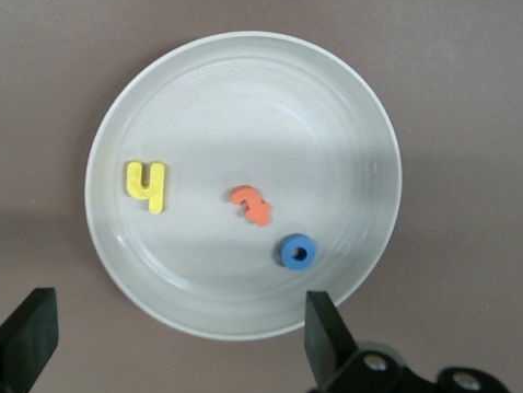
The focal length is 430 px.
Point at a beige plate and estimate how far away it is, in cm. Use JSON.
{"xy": [297, 117], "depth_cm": 27.6}
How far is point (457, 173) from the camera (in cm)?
30.2
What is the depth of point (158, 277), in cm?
28.2
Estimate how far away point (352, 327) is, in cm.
31.6
